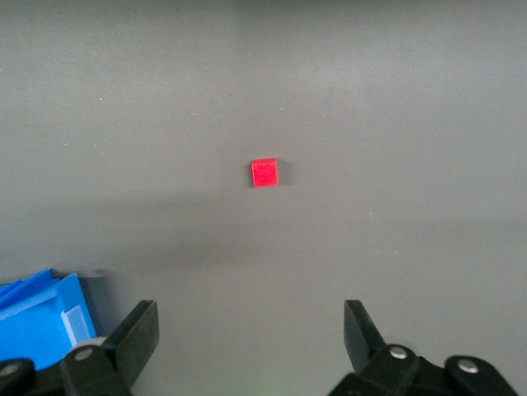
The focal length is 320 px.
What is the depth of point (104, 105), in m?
0.481
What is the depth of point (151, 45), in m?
0.458
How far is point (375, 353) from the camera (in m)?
0.111
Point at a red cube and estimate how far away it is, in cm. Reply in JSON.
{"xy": [264, 168], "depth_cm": 49.1}
